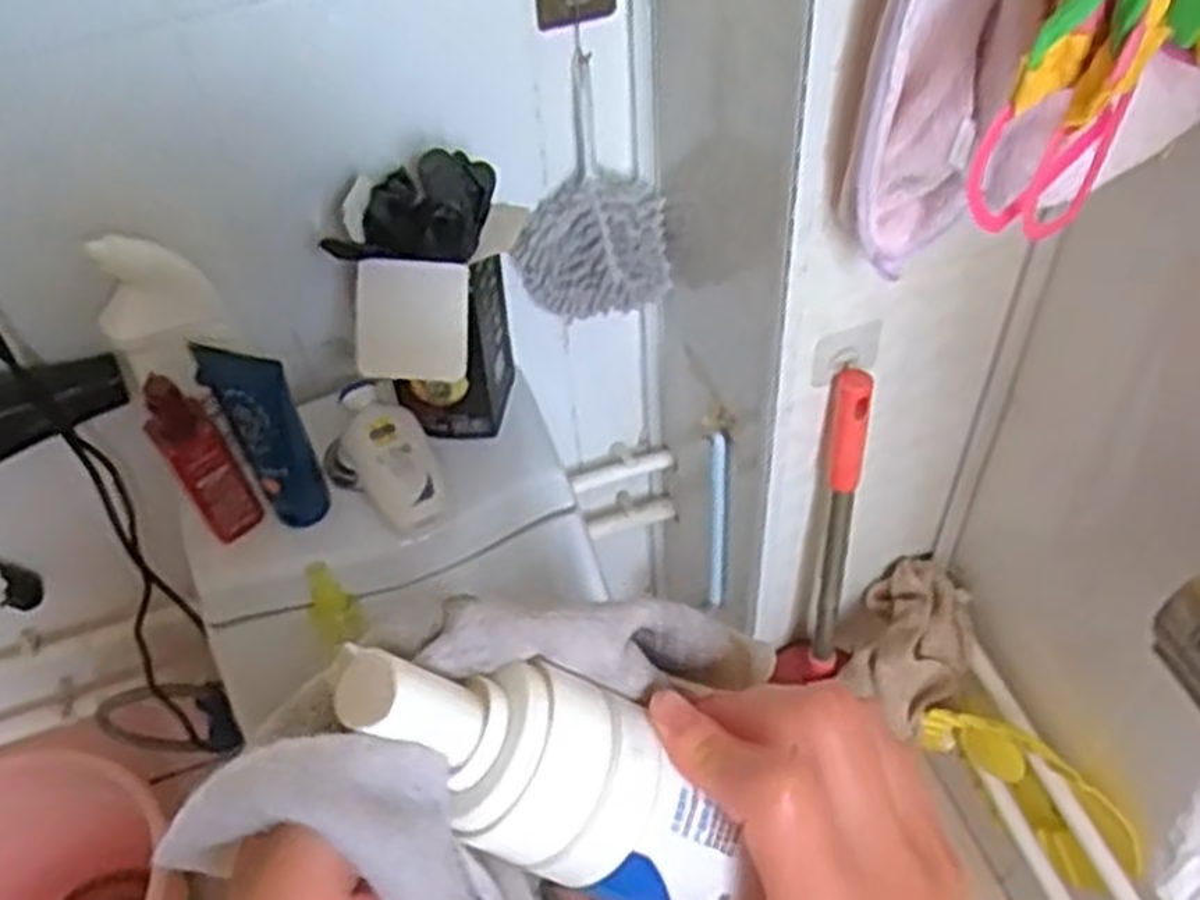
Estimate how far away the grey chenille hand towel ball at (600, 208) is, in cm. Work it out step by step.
Endpoints: (588, 55), (518, 275)
True size: about 20.0 cm
Size in pixels = sqrt((588 - 518)^2 + (275 - 55)^2) = 231 px
Focal length: about 1110 px
Distance from the camera = focal length * true size / size in pixels = 1110 * 20.0 / 231 = 96.1 cm
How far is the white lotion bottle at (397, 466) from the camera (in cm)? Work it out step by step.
Endpoints: (341, 394), (437, 515)
True size: about 12.9 cm
Size in pixels = sqrt((437 - 341)^2 + (515 - 394)^2) = 154 px
Distance from the camera = focal length * true size / size in pixels = 1110 * 12.9 / 154 = 93.0 cm
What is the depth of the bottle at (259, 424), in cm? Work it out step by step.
Endpoints: (206, 344), (313, 525)
True size: about 16.4 cm
Size in pixels = sqrt((313 - 206)^2 + (525 - 344)^2) = 210 px
Distance from the camera = focal length * true size / size in pixels = 1110 * 16.4 / 210 = 86.7 cm
